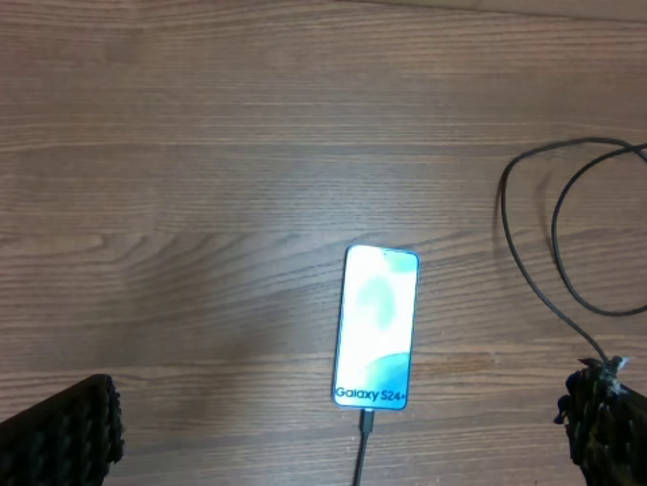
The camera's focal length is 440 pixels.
What's the left-right separation from the fingertips to the phone at pixel (382,269)? Give it in cm. -> right: 5.1 cm
How far forward must the end effector still travel before its fingertips draw level with the phone at pixel (382,269)? Give it in cm. -> roughly 31.8 cm
